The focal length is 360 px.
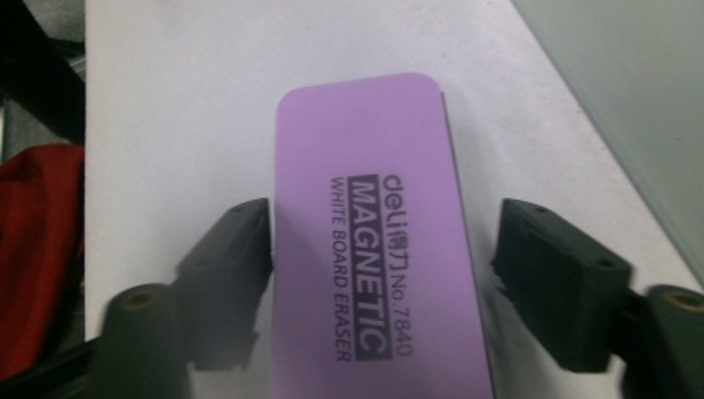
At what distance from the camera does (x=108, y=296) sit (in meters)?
0.127

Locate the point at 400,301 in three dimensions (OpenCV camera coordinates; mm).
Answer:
(12, 24, 85)

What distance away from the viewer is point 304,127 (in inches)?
4.19

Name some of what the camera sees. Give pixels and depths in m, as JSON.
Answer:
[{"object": "eraser", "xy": [374, 241], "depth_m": 0.080}]

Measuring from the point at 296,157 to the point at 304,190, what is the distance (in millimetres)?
13

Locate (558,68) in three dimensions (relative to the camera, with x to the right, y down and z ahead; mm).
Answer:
(77, -49, 133)

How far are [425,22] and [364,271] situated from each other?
0.392ft

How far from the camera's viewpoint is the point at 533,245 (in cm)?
7.7

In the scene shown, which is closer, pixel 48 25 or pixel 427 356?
pixel 427 356

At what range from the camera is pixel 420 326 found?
8.3 centimetres

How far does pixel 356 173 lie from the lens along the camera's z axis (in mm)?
99

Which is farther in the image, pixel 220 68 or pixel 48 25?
pixel 48 25

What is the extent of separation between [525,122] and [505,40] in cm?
3.8

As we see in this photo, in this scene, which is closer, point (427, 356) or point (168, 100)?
point (427, 356)

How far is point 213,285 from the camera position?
66 mm

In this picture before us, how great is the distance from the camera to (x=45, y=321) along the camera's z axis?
20.4cm

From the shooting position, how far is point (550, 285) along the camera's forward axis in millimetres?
73

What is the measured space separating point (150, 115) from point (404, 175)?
11.9 cm
